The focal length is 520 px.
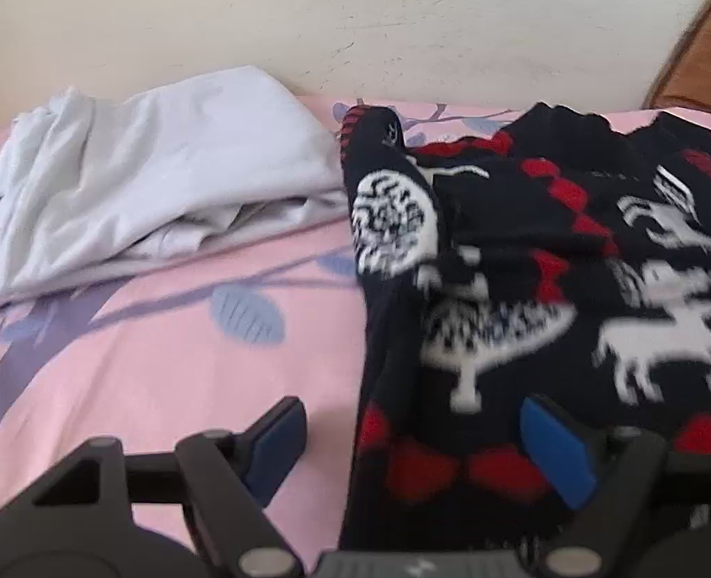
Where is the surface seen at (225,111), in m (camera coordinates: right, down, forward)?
(-0.088, -0.115, 0.319)

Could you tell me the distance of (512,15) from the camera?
0.360 meters

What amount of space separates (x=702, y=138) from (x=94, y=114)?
1.345ft

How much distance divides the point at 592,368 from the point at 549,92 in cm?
32.4

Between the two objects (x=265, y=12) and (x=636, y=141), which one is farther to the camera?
(x=265, y=12)

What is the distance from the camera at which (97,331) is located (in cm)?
20.2

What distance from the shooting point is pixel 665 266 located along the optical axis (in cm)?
18.4

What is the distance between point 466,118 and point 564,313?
23.1cm

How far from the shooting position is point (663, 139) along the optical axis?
28.4cm

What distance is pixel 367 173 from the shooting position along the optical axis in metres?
0.233

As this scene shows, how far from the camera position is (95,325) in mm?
205

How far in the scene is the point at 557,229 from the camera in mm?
201

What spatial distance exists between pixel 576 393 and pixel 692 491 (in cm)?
7.8

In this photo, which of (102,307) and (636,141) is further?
(636,141)

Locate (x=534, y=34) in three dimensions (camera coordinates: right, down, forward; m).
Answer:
(0.142, -0.210, 0.369)

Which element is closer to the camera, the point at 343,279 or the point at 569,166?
the point at 343,279

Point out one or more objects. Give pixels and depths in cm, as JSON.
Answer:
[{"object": "pink bed sheet", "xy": [143, 365], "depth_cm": 18.6}, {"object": "navy reindeer-pattern sweater", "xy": [651, 295], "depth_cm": 17.5}, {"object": "folded pale grey garment", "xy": [150, 184], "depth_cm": 25.1}]

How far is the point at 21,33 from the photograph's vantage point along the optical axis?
1.230 ft
